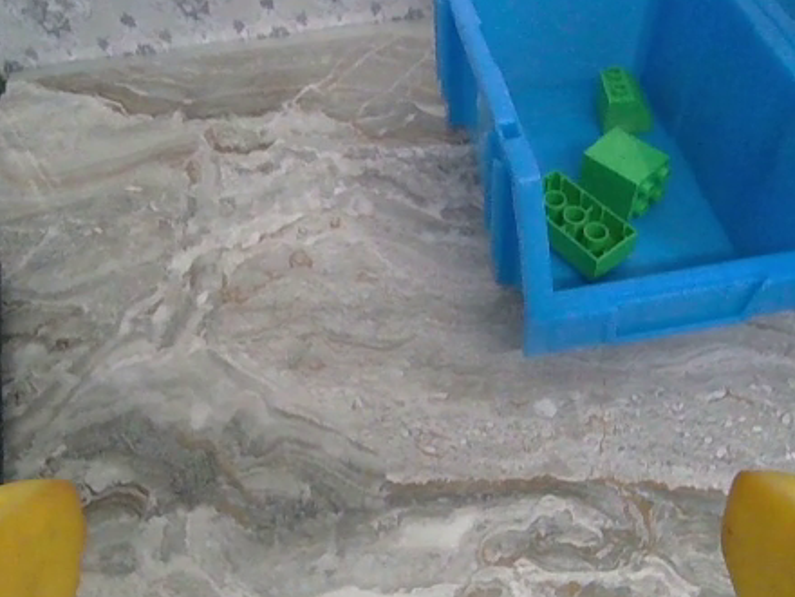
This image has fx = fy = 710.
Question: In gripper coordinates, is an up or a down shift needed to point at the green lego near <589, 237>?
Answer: down

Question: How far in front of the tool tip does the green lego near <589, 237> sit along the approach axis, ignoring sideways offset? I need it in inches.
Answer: about 11.5 in

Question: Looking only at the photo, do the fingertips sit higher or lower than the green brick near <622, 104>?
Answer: lower

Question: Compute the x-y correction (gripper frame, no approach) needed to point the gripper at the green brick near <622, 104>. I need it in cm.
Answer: 14.3 cm right, then 3.9 cm down

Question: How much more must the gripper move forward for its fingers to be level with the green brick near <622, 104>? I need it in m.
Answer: about 0.377 m

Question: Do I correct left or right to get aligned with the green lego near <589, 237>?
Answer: right

